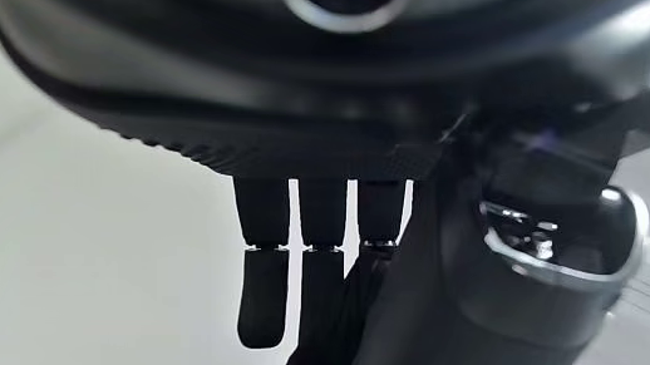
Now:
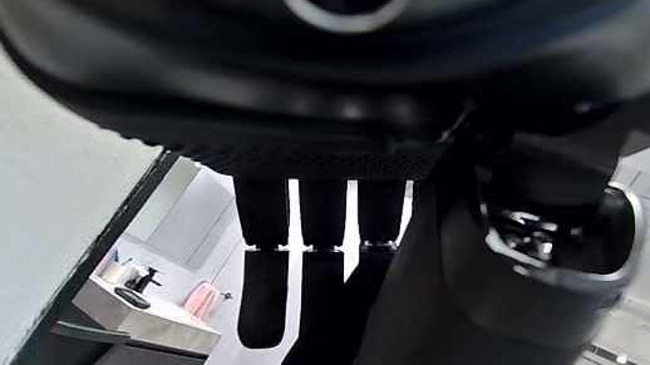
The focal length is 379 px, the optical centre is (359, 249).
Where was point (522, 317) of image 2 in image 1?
on the gripper
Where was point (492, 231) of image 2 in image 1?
on the gripper
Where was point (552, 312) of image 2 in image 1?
on the gripper
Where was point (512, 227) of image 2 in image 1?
on the gripper
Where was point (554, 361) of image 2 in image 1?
on the gripper
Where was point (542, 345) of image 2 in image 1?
on the gripper
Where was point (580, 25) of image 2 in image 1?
on the gripper
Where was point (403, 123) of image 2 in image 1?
on the gripper
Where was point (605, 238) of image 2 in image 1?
on the gripper
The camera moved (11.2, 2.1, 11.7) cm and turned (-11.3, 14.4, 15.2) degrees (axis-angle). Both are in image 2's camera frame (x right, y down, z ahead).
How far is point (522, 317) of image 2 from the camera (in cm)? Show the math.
Match in image 1: it moves with the camera, so can't triangulate
Depth ≈ 6.3 cm
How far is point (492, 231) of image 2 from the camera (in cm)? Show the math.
Match in image 1: it moves with the camera, so can't triangulate
Depth ≈ 6.1 cm
